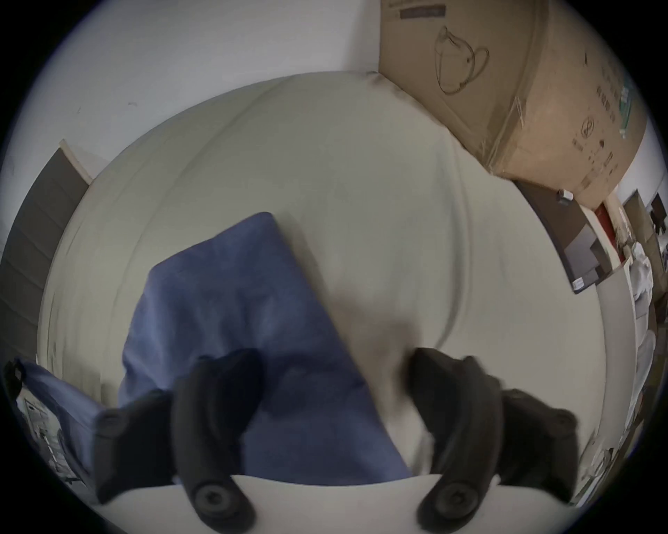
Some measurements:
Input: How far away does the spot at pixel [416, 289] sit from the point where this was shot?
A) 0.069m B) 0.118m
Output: B) 0.118m
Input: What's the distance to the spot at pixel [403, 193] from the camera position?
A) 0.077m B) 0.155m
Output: B) 0.155m
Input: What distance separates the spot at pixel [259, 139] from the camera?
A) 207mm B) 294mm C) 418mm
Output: A) 207mm
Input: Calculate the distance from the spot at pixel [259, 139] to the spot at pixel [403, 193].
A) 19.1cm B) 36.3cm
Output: A) 19.1cm
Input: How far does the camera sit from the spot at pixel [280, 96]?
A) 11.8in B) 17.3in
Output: A) 11.8in
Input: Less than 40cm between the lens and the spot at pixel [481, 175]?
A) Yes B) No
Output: A) Yes
